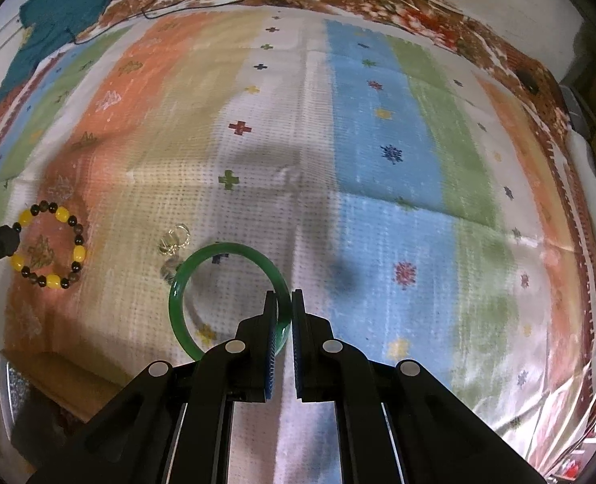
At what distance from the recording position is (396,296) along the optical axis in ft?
0.560

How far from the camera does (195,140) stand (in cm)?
18.8

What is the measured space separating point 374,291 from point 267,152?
13.5cm

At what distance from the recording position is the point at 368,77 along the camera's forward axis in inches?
9.92

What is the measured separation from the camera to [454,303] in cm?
17.5

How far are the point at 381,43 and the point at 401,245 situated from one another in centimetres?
36.5

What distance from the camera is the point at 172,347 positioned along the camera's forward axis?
0.142m

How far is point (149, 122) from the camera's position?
19.4 cm

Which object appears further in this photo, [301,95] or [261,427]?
[301,95]

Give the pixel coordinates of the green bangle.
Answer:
(224, 295)

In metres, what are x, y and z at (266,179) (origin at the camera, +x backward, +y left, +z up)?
(-0.180, 0.023, 0.047)

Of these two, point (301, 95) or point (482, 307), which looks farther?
point (301, 95)

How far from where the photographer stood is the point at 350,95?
9.14 inches

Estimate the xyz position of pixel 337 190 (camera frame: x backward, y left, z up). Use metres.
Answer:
(-0.182, -0.029, 0.039)

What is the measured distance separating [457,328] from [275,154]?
0.696ft

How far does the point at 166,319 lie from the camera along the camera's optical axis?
0.483 ft

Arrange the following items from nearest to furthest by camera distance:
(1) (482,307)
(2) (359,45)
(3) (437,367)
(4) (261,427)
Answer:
(4) (261,427), (3) (437,367), (1) (482,307), (2) (359,45)

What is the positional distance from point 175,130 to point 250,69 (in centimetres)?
11.9
